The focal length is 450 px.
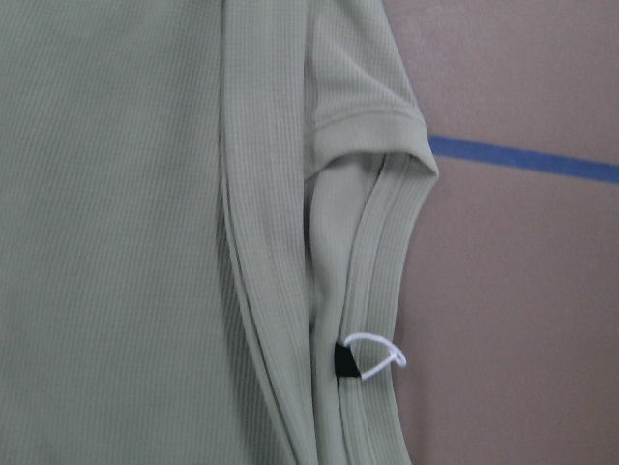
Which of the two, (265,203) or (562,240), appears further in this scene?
(562,240)

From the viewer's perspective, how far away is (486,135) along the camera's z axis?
22.7 cm

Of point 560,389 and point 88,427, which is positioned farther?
point 560,389

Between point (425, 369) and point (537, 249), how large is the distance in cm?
8.2

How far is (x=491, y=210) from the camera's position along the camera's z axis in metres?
0.222

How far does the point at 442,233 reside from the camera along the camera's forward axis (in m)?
0.217

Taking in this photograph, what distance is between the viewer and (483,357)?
210 mm

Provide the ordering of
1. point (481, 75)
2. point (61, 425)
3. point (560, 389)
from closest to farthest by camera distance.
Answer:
point (61, 425)
point (560, 389)
point (481, 75)

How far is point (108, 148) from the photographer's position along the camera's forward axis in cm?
20.3

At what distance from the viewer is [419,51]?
0.230m

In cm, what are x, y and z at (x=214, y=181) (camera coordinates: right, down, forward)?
(-4.4, -2.3, 20.6)

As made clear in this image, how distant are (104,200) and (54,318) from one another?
0.055m

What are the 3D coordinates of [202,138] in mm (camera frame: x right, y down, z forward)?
(-51, -43, 209)

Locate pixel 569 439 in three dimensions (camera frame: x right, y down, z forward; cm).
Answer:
(12.1, 9.7, 20.8)

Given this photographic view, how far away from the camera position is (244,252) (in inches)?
7.84

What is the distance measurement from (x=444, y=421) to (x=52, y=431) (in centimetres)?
16.8

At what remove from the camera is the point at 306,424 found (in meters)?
0.191

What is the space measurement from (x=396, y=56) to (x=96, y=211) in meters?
0.160

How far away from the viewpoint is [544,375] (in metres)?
0.211

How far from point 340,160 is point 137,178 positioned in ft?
0.307

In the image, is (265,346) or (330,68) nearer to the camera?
(265,346)

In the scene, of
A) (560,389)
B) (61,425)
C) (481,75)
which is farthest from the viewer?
(481,75)

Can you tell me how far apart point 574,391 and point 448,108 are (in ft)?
0.492
